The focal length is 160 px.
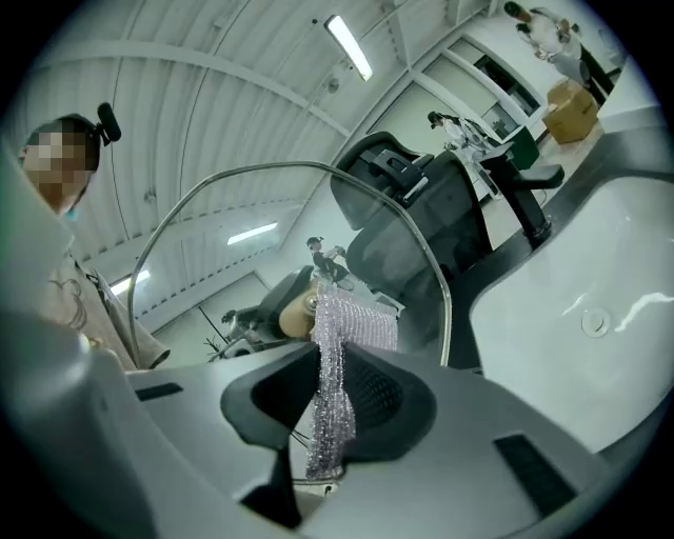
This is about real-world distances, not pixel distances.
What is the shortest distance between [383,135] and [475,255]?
0.515 metres

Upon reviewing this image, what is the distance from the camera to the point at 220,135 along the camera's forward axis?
1.210m

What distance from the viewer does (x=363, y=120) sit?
2.569 m

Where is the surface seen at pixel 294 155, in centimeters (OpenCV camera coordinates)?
(-72.4, -194.0, 241.9)

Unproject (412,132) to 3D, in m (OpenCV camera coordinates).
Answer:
(1.487, -2.596, 2.367)

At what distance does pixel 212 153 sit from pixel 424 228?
2.218m

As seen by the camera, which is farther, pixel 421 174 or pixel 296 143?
pixel 296 143

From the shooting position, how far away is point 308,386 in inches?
3.46

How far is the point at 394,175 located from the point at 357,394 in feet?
1.316

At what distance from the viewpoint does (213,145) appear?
1.243m

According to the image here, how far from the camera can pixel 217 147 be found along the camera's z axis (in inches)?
51.38

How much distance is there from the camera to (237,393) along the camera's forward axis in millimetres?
44

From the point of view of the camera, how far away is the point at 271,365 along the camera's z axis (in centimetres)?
6.5

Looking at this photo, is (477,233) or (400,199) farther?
(477,233)

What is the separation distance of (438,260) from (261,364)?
54.4 centimetres

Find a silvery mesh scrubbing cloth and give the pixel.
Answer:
[331,328]

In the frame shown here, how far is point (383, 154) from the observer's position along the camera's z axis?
1.122 ft
